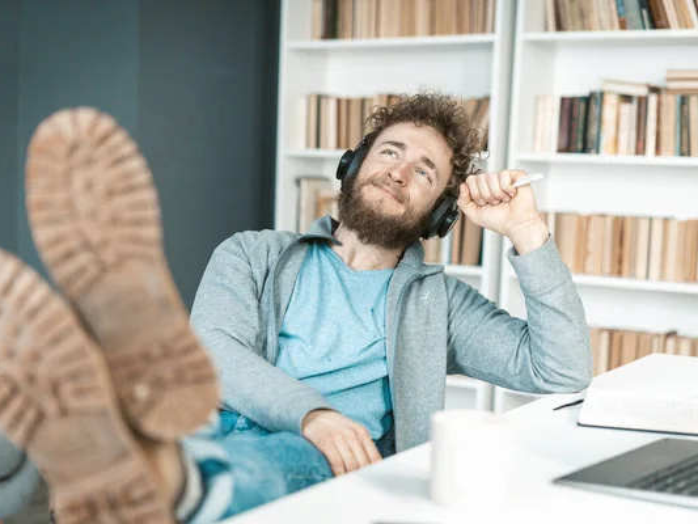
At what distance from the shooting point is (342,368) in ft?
6.10

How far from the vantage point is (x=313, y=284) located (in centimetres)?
194

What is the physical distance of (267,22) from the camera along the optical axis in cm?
412

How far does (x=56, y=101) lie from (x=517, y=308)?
179 cm

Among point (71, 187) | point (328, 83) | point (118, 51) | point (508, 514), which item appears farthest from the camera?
point (328, 83)

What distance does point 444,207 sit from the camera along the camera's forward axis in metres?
2.08

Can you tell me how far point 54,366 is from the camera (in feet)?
2.41

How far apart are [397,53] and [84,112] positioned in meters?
3.34

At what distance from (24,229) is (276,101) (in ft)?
3.95

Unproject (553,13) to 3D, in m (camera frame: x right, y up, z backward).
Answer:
(0.72, 0.87, -3.53)

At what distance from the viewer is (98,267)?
772mm

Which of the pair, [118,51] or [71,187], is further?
[118,51]

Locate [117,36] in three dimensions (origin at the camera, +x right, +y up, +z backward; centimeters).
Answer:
(-79, 77, -341)

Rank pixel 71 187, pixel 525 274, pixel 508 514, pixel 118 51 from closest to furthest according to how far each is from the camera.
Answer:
pixel 71 187 < pixel 508 514 < pixel 525 274 < pixel 118 51

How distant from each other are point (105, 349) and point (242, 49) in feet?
10.9

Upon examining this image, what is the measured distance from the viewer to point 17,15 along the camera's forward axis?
351 cm

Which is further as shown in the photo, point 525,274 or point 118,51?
point 118,51

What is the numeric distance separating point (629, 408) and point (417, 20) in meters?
2.46

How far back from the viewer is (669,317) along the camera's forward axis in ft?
11.9

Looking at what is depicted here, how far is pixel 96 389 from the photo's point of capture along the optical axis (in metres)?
0.73

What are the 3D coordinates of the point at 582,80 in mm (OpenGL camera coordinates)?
(860, 669, -3707)

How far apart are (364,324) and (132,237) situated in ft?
3.80

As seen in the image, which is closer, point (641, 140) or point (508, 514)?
point (508, 514)
